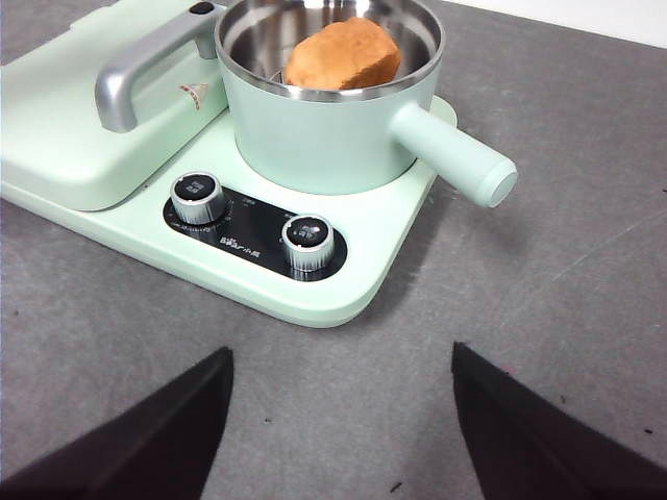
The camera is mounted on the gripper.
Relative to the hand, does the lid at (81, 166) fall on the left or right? left
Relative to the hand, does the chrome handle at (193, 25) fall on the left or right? left
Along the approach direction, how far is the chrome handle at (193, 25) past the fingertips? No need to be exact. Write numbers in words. two hundred eighty-seven millimetres
